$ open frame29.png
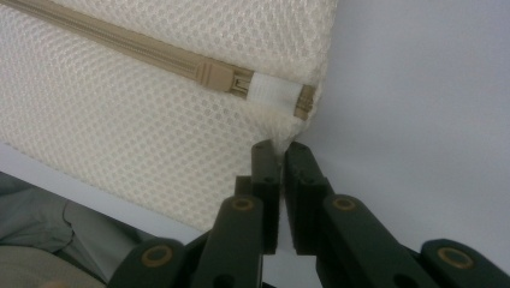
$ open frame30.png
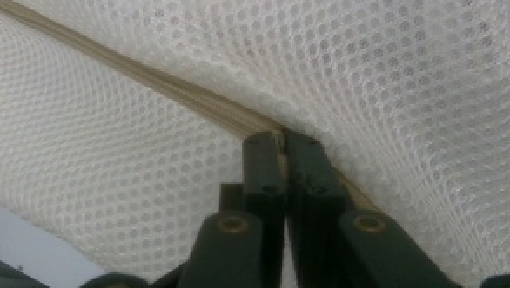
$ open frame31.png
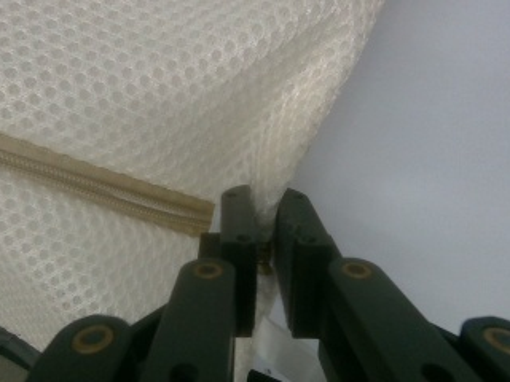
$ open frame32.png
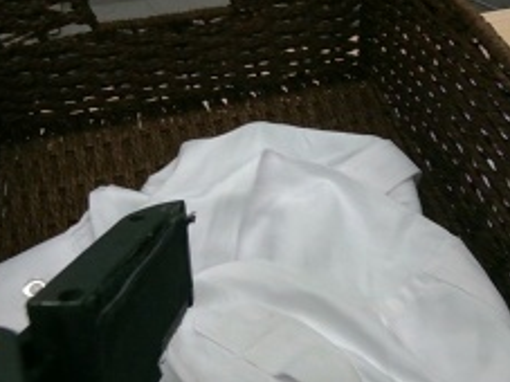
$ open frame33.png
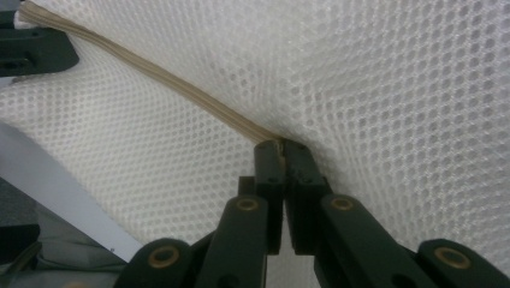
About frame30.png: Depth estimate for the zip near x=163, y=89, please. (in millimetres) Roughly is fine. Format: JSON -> {"answer_mm": 121}
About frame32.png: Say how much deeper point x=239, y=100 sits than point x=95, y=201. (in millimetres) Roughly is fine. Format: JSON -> {"answer_mm": 81}
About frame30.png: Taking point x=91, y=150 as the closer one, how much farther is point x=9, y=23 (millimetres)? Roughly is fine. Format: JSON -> {"answer_mm": 22}
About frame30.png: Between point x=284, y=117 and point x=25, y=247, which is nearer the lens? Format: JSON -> {"answer": "point x=284, y=117"}
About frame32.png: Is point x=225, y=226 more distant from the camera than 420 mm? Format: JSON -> {"answer": false}
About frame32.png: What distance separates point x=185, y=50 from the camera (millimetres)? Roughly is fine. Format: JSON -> {"answer_mm": 310}
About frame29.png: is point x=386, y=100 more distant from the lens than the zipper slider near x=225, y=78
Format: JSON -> {"answer": true}
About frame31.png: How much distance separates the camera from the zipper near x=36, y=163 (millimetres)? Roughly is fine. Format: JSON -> {"answer_mm": 106}
